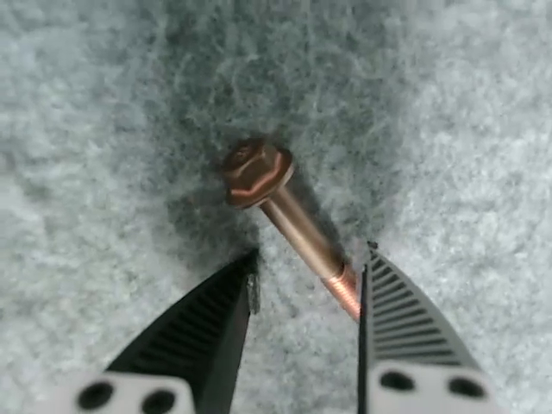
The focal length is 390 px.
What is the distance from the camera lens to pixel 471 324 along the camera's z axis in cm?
15.5

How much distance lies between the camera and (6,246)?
10.2 cm

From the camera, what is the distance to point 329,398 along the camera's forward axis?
0.15m

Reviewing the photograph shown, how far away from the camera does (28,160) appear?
9.7 cm

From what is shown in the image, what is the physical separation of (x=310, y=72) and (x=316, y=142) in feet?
0.06

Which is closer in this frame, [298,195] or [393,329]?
[393,329]

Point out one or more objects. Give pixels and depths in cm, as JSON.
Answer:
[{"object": "copper bolt", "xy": [279, 203], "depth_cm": 10.9}]

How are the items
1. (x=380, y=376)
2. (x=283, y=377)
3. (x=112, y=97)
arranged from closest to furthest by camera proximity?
(x=380, y=376) → (x=112, y=97) → (x=283, y=377)

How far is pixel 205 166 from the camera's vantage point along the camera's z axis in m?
0.11

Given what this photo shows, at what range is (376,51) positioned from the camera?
0.11 meters

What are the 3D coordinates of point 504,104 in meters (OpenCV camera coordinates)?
(0.073, -0.033, 0.125)

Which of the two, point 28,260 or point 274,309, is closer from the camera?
point 28,260

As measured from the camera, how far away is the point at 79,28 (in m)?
0.09

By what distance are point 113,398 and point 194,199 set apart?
5.4 cm

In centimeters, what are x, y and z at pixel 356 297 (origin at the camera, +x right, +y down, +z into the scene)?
(2.6, 2.9, 12.7)

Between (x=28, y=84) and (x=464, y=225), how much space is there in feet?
0.45

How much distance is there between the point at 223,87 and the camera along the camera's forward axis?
0.10m
